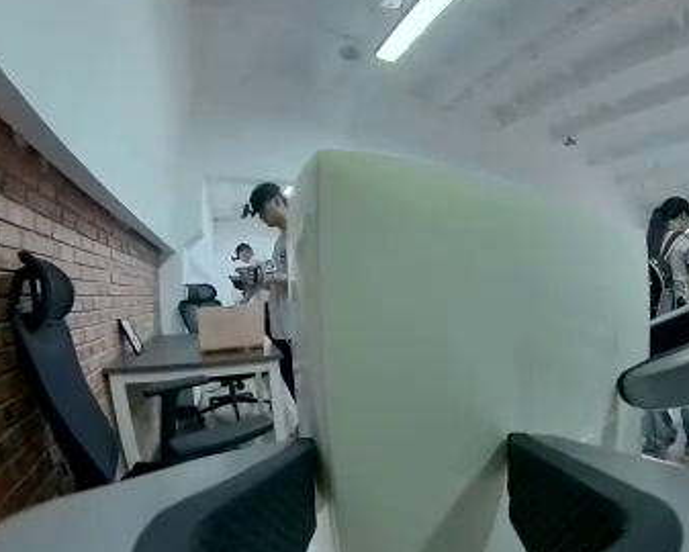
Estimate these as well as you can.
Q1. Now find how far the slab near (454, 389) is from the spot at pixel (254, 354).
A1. 5.0ft

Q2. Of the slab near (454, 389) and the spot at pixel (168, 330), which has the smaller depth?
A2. the slab near (454, 389)

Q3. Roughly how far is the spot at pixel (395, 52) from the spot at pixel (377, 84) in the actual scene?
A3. 4.5ft

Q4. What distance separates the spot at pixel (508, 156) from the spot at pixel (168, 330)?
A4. 15.9ft

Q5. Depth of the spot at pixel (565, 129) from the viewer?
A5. 12.7ft

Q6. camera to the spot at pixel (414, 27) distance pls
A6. 6.0ft

